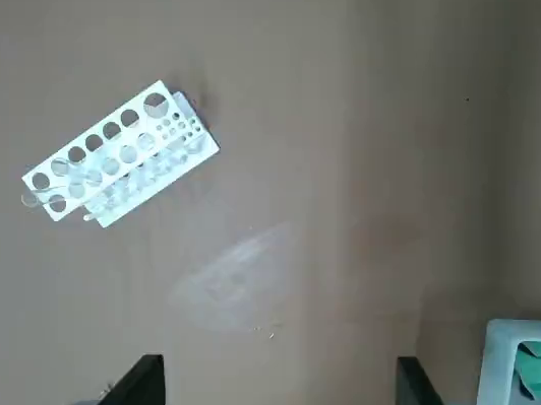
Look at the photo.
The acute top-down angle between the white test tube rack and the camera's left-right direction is 33 degrees.
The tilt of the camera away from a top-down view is 8 degrees.
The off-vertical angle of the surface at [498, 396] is 1 degree.
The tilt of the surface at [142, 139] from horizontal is 1 degree.
